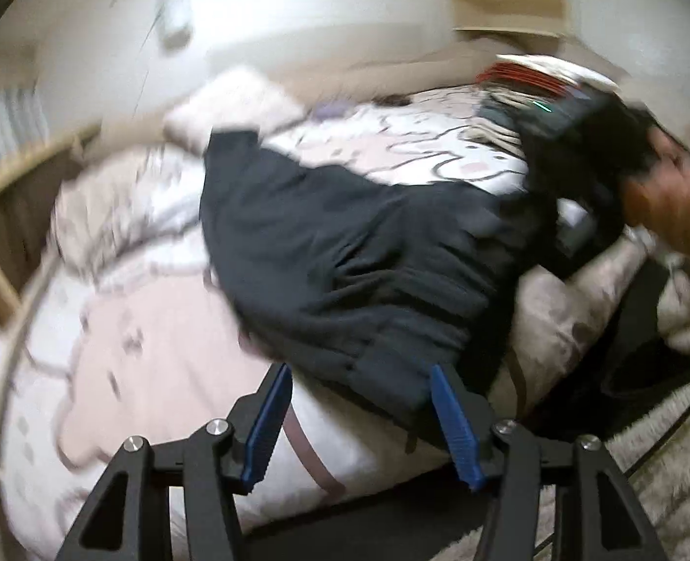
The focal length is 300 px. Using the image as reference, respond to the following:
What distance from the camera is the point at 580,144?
11.4 centimetres

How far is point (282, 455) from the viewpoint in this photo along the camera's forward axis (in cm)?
17.4

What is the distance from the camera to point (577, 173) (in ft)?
0.40

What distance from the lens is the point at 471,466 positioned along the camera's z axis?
61 mm

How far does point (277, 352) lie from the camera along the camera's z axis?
0.24 m

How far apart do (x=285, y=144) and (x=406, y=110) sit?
1.390 ft

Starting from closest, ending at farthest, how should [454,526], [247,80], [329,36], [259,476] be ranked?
[259,476]
[454,526]
[247,80]
[329,36]

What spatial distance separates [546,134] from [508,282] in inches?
3.34

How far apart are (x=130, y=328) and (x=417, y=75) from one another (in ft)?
4.60

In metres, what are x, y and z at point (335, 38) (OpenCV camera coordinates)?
(-0.059, -1.164, 1.092)

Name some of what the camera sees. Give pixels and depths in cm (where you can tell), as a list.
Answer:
- rug (681, 495)
- bed (132, 358): 25.9 cm
- dark garment (362, 250)

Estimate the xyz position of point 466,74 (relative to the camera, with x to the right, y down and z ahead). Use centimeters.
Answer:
(58.4, -102.4, 113.7)

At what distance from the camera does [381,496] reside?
0.16m

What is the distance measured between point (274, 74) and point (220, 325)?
1.23 metres

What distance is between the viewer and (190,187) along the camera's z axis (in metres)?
0.55

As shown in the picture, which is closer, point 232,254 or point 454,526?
point 454,526

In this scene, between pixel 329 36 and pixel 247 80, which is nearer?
pixel 247 80

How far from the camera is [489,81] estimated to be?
51.0cm
